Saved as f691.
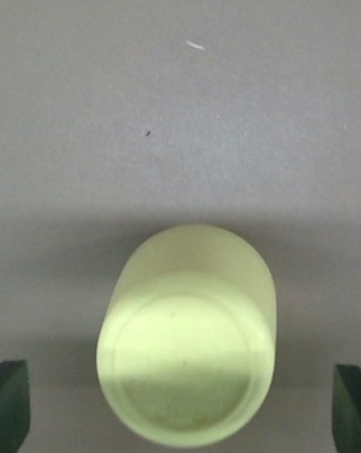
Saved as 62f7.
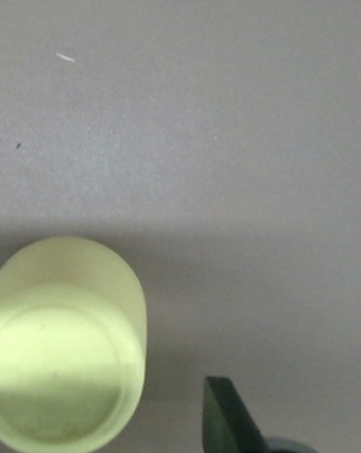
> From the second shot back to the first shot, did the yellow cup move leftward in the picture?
no
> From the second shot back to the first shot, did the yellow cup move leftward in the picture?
no
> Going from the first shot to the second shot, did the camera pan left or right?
right
